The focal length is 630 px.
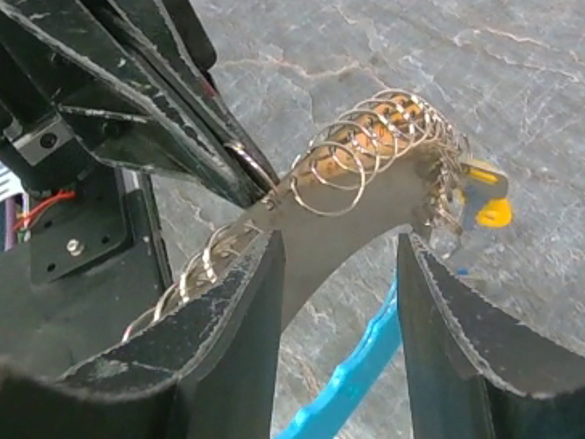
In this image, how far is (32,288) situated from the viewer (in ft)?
1.422

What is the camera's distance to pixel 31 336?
411mm

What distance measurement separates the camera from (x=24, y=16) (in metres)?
0.173

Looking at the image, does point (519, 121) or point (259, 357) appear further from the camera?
point (519, 121)

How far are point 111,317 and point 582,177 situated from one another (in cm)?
29.0

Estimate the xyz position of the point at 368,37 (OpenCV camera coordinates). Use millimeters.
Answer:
(58, -139, 467)

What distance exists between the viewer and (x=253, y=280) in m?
0.115

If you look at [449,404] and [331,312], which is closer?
[449,404]

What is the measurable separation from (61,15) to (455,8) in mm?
348

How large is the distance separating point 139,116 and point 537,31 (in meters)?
0.322

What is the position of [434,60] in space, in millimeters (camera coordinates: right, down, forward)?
(101, -112, 429)

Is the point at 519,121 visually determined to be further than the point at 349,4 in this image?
No

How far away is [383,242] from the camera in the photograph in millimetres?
363

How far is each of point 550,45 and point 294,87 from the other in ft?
0.603

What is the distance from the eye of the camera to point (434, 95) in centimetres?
41.1

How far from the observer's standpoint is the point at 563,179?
1.125ft

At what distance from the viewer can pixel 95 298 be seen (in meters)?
0.413

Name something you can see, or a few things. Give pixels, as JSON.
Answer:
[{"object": "yellow-tagged key", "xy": [487, 195]}]
